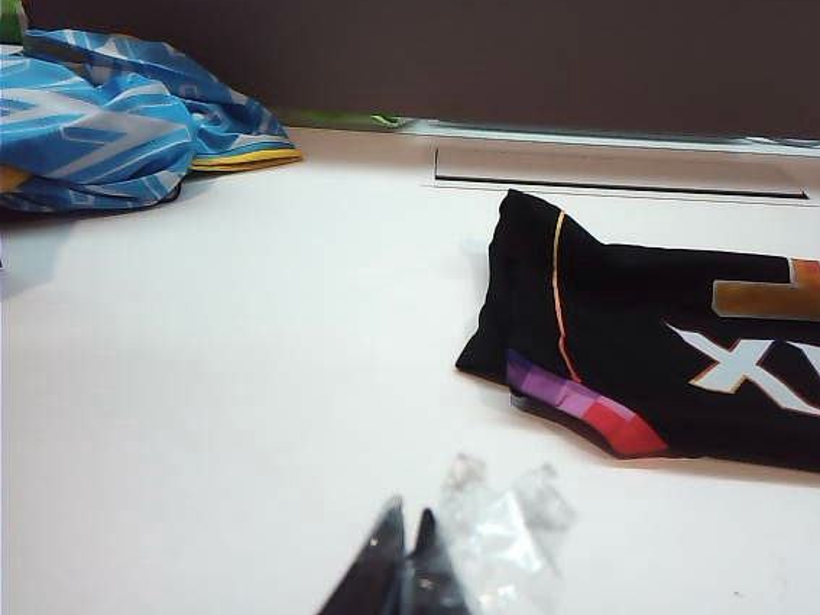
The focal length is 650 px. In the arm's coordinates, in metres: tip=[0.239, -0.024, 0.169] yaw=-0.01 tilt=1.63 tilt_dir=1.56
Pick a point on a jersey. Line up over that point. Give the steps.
Jersey: pixel (772, 361)
Where the gripper would land: below the picture
Gap right in the picture ≈ 0.189 m
Gap up in the picture ≈ 0.259 m
Picture right, in the arm's axes = (cos(yaw), sin(yaw)) = (cos(-0.01), sin(-0.01)) = (1.000, -0.010)
Picture up, in the arm's axes = (-sin(yaw), cos(yaw)) = (0.010, 1.000)
Move = gap right * picture right + gap up * picture up = 0.189 * (1.000, -0.010) + 0.259 * (0.010, 1.000) = (0.192, 0.257) m
Goal = tip + move = (0.239, -0.024) + (0.192, 0.257) = (0.431, 0.233) m
Length of the move = sqrt(0.192^2 + 0.257^2) = 0.321 m
Lined up before moving (within 0.02 m)? 0.321 >= 0.02, so no
